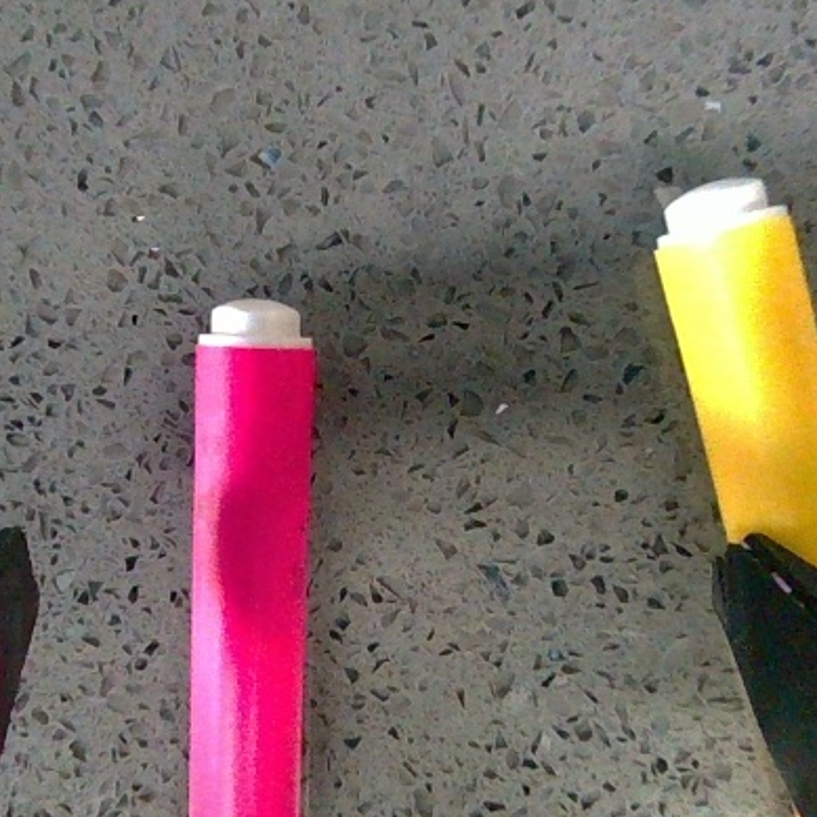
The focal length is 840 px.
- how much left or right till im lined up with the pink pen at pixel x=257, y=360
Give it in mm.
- 12 millimetres to the left, approximately.
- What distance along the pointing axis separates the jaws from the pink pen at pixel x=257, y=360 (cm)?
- Estimated 1.4 centimetres.
